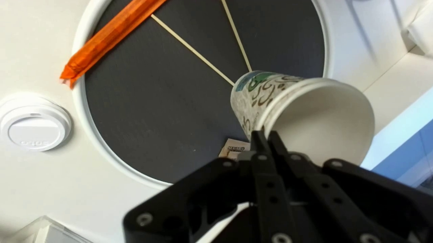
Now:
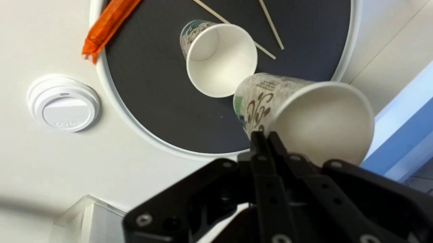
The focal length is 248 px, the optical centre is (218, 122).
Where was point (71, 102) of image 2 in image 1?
[41, 122]
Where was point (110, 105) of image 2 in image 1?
[81, 128]
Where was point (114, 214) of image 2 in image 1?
[71, 238]
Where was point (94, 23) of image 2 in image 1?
[77, 51]
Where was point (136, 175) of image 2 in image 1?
[100, 199]
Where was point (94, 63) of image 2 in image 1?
[71, 88]
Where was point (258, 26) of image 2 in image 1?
[237, 70]
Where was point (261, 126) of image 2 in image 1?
moved
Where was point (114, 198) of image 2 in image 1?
[73, 221]
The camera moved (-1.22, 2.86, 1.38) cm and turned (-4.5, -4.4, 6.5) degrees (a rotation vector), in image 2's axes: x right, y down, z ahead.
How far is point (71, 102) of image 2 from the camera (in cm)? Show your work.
Same point in image 1: (41, 122)
Lens distortion: small
Corrected for the turn = (41, 122) rotated by (4.5, 4.4, -6.5) degrees = (68, 121)
Shift in y = 121 - 102 = 19 px
Pixels from centre = 121 - 122 = -1 px
Depth = (focal length * move down - pixels from centre * move ahead) / shift = (248 * 2.86 - (-1) * 1.38) / 19 = (709.28 - (-1.38)) / 19 = 710.66 / 19 = 37.4 cm
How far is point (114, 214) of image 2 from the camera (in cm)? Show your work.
Same point in image 1: (71, 238)
Lens distortion: small
Corrected for the turn = (71, 238) rotated by (4.5, 4.4, -6.5) degrees = (112, 225)
Shift in y = 225 - 214 = 11 px
Pixels from centre = 225 - 122 = 103 px
Depth = (focal length * move down - pixels from centre * move ahead) / shift = (248 * 2.86 - 103 * 1.38) / 11 = (709.28 - 142.14) / 11 = 567.14 / 11 = 51.6 cm
